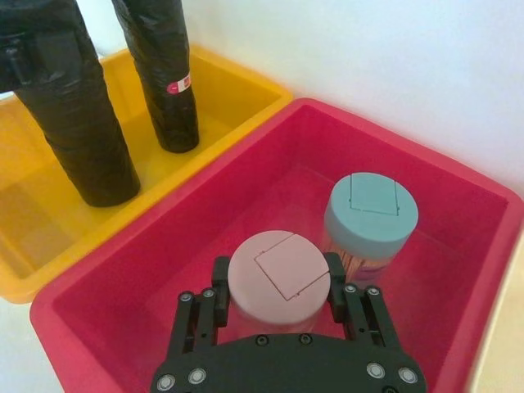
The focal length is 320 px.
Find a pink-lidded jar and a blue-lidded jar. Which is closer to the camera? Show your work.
Pink-lidded jar: at (279, 280), depth: about 15.1 cm
Blue-lidded jar: at (372, 213), depth: about 17.7 cm
Depths: 15.1 < 17.7
Closer: pink-lidded jar
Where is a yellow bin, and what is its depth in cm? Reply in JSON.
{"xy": [50, 228], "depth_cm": 26.0}
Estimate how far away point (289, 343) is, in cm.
10.4
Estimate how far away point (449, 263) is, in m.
0.244
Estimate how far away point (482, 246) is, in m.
0.203
